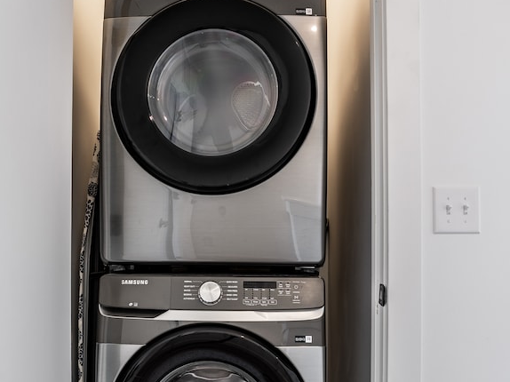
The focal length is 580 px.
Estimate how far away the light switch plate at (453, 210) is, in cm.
149.8
